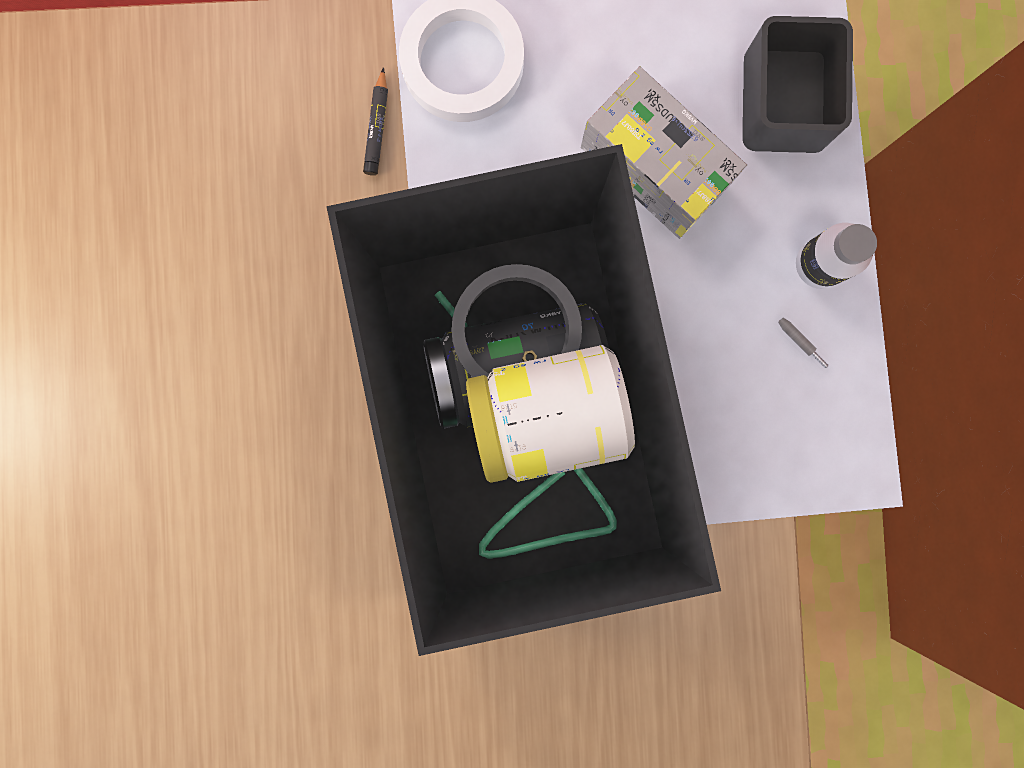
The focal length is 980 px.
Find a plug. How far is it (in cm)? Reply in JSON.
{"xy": [800, 340], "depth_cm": 85.6}
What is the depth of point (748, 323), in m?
0.87
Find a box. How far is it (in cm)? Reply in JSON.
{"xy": [663, 151], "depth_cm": 79.9}
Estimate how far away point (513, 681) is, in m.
0.85
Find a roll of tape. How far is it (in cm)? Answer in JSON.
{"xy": [514, 275], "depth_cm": 71.3}
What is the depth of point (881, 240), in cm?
153.9
